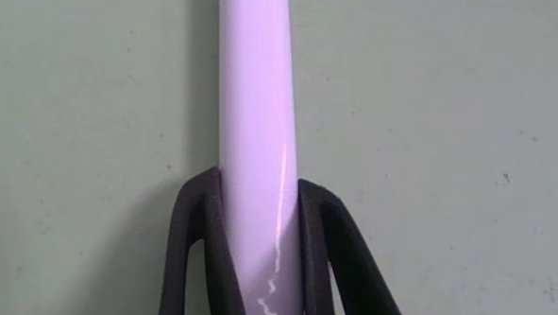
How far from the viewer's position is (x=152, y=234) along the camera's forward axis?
0.395ft

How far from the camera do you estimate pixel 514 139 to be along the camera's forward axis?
149 millimetres

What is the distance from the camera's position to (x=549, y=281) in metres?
0.14

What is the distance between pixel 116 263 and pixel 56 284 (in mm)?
12

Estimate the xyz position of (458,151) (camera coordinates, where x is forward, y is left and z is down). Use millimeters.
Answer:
(144, -40, -1)

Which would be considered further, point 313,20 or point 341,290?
point 313,20

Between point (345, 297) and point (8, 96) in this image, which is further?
point (8, 96)

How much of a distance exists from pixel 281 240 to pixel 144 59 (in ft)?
0.18

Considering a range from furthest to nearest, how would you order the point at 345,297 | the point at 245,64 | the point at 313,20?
the point at 313,20
the point at 245,64
the point at 345,297

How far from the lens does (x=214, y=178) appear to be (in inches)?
4.54

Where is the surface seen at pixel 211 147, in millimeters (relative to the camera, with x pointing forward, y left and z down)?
(131, 15, -2)

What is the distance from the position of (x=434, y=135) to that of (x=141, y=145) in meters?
0.07

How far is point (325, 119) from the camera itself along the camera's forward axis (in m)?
0.14

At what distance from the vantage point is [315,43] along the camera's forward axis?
149mm

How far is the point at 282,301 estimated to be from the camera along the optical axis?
10.5 centimetres

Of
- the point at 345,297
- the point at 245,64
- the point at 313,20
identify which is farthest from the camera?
the point at 313,20

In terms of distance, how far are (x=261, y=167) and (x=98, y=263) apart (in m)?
0.04

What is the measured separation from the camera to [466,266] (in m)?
0.13

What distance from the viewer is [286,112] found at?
121 millimetres

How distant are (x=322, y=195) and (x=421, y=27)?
63mm

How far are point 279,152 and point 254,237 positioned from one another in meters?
0.02

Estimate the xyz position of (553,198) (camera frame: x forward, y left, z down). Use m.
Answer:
(0.145, -0.062, 0.010)
